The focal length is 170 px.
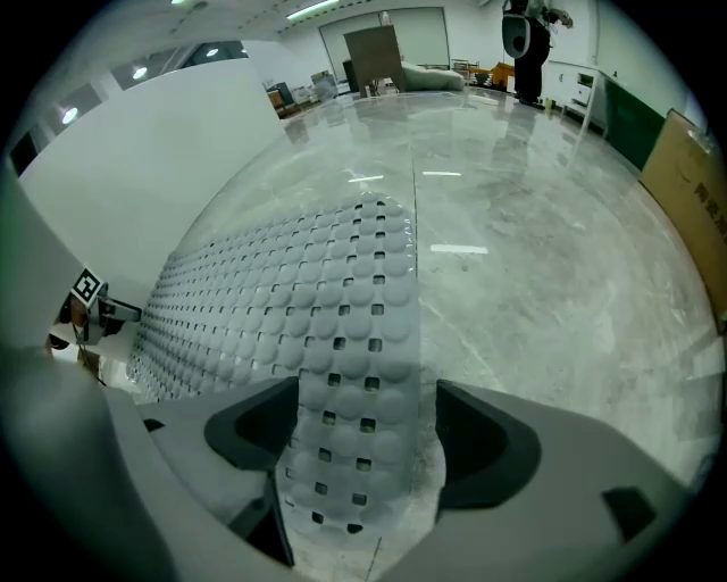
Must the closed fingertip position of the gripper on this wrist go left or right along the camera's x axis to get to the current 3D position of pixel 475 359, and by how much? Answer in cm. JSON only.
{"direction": "right", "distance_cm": 8.7}

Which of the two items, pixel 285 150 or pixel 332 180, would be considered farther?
pixel 285 150

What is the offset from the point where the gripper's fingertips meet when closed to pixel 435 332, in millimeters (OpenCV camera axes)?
(61, -26, 15)

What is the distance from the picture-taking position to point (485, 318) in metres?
0.116

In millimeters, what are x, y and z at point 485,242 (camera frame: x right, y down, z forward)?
(121, -53, 144)

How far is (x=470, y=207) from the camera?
16.9 cm

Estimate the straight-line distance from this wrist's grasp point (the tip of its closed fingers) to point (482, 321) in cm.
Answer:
10.4

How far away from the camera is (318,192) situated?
0.252 m

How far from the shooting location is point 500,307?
11.6 cm

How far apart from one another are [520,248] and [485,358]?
0.393 ft

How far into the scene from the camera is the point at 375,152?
0.288 meters

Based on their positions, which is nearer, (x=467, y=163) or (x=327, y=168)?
(x=467, y=163)

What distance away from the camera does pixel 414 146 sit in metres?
0.275

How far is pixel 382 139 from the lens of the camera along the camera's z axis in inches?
12.89

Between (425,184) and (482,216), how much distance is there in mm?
91

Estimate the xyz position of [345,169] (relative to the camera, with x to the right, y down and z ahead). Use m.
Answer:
(-0.032, -0.232, 0.273)

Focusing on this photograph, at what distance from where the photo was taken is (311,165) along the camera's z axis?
329mm

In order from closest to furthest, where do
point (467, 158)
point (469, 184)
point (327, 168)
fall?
point (469, 184) → point (467, 158) → point (327, 168)

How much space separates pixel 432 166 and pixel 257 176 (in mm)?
507

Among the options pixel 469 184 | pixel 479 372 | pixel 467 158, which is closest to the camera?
pixel 479 372

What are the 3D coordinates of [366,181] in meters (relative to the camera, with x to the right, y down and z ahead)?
(0.005, -0.178, 0.237)

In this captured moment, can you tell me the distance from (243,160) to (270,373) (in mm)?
971

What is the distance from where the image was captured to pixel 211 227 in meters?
0.331

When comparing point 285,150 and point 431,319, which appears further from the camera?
point 285,150

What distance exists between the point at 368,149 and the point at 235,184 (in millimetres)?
496

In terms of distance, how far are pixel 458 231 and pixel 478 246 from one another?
26 millimetres
